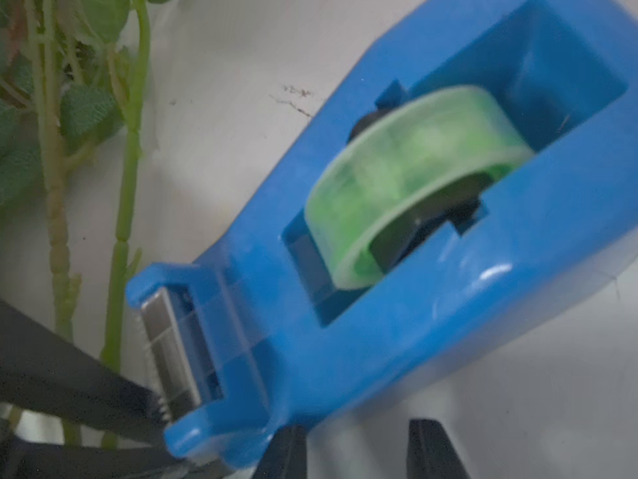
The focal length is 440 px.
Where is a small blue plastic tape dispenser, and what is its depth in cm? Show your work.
Location: (379, 266)
Opposite edges: (190, 457), (636, 21)
Size in the image = sqrt((636 - 190)^2 + (457 - 21)^2) = 624 px
True size ≈ 11.8 cm
Depth = focal length * true size / size in the image = 440 * 11.8 / 624 = 8.3 cm
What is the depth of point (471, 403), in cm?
10.5
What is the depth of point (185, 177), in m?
0.153
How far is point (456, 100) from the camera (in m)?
0.084
